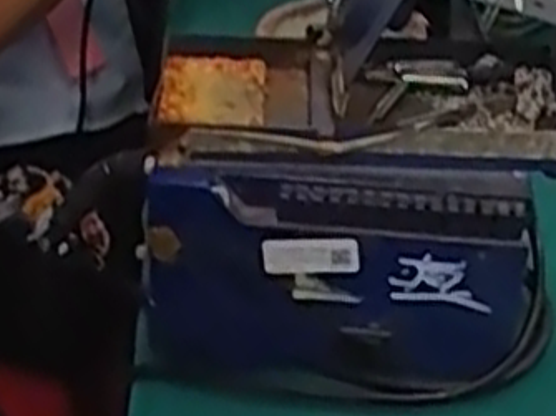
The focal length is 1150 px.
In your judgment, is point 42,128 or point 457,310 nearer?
point 457,310

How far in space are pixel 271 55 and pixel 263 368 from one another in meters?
0.12

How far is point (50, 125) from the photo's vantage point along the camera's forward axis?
813 mm

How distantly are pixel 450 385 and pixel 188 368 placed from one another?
0.10m

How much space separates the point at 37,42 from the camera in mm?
711

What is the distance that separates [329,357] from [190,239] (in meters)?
0.07

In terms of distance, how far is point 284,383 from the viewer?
45.3 cm

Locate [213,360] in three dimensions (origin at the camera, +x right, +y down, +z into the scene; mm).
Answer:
(-26, 61, 457)

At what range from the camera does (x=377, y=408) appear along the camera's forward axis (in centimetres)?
44.5

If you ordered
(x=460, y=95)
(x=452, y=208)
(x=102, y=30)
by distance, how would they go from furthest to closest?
(x=102, y=30) > (x=460, y=95) > (x=452, y=208)

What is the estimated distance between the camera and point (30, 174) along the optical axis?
0.80 meters

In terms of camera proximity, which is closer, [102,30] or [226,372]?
[226,372]

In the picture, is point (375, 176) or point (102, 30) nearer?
point (375, 176)

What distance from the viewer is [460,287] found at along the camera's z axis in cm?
41.7

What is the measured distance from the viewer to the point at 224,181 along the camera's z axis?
1.324ft

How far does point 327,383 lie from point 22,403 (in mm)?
528

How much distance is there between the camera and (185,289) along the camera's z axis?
17.02 inches

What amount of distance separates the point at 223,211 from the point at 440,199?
7.7 cm

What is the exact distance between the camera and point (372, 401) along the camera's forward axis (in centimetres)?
44.5

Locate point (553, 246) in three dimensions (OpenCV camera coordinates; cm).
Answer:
(11.4, 1.6, 47.4)

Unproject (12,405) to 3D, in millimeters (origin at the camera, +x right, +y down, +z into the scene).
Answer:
(-211, 157, 919)

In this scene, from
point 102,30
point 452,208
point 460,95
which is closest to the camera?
point 452,208

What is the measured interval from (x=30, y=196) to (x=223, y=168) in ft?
1.41
